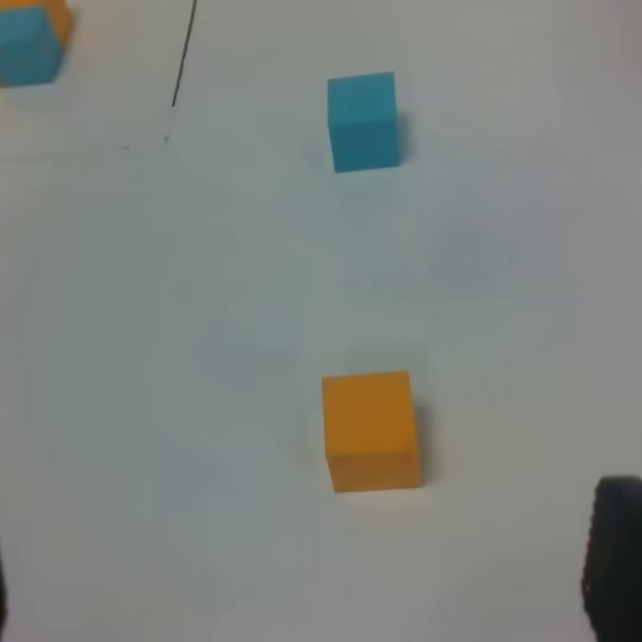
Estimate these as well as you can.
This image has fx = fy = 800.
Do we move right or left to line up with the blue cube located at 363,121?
right
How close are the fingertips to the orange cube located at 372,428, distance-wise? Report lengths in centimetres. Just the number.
24.0
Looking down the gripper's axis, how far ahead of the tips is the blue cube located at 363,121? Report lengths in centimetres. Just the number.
37.9
